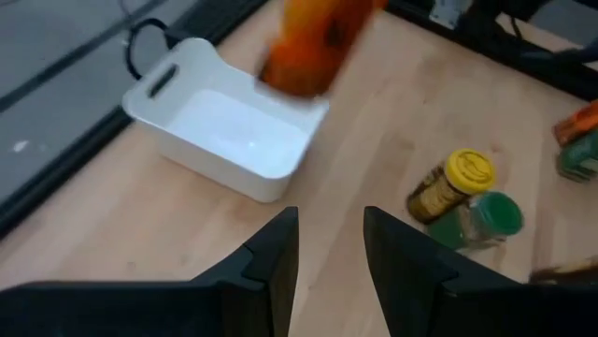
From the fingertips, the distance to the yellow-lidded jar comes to 24 centimeters.
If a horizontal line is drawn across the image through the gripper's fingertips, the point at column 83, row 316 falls below it.
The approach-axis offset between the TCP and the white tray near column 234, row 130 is 31 centimeters.
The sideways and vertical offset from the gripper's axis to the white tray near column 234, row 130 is 10 centimeters left and 3 centimeters down.
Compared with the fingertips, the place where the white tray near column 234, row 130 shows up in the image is higher.
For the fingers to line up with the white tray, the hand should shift 10 centimeters left.
